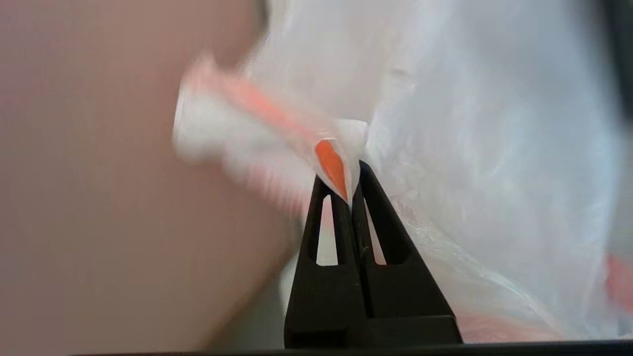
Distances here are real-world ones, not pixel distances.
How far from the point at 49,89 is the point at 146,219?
0.419ft

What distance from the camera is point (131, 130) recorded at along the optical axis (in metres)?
0.282

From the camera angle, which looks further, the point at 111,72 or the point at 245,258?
the point at 245,258

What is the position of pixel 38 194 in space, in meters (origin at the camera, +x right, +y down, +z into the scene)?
(-0.222, 0.009, 0.253)

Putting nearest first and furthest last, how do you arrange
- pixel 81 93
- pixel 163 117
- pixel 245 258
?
pixel 81 93 < pixel 163 117 < pixel 245 258

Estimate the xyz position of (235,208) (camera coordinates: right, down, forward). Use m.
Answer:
(-0.101, 0.033, 0.406)

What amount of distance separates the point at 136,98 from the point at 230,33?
193 mm

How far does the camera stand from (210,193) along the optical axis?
0.364 meters

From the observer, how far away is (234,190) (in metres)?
0.403

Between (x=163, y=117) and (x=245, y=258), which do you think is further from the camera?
(x=245, y=258)

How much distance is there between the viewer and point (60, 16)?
24.3 centimetres

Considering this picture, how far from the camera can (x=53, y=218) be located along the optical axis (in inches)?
10.11

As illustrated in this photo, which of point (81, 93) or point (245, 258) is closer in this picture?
point (81, 93)

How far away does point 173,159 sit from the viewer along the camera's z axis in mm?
318

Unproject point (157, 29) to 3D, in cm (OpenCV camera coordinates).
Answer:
(-15.6, -15.3, 31.3)

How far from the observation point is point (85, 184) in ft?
0.840

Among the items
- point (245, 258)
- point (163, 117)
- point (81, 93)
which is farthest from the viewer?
point (245, 258)

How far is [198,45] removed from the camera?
365 mm

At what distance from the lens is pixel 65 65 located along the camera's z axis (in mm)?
246

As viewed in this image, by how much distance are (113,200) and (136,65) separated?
0.124m

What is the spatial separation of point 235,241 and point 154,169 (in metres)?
0.140

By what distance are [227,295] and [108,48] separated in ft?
0.928

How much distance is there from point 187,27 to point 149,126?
13.3 cm
